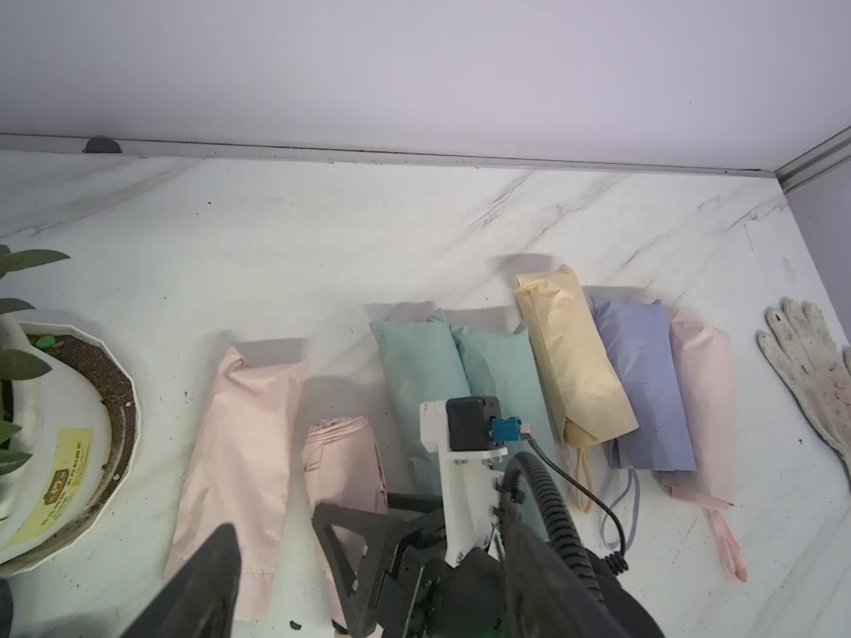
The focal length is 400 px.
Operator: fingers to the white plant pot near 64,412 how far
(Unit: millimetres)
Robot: 236 millimetres
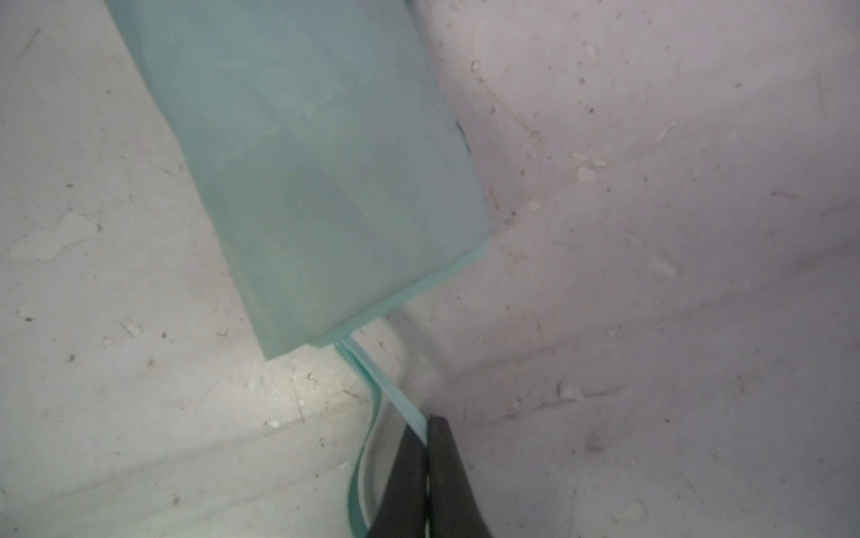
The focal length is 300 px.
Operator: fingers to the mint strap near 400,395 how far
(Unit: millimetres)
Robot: 15 millimetres
